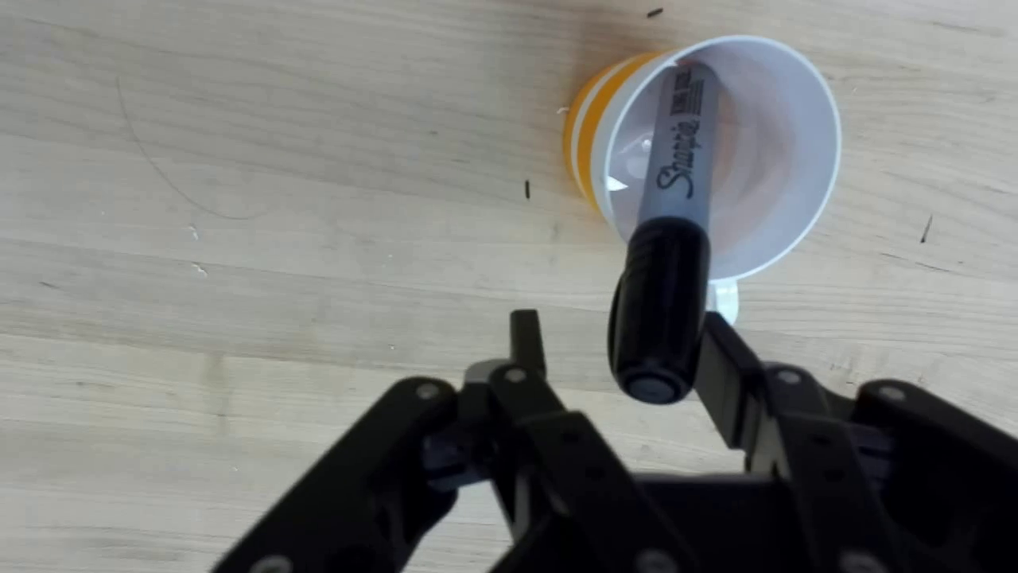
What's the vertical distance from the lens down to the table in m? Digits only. 0.249
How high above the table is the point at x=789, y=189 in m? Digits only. 0.070
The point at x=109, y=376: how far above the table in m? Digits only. 0.000
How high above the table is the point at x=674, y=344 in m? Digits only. 0.124
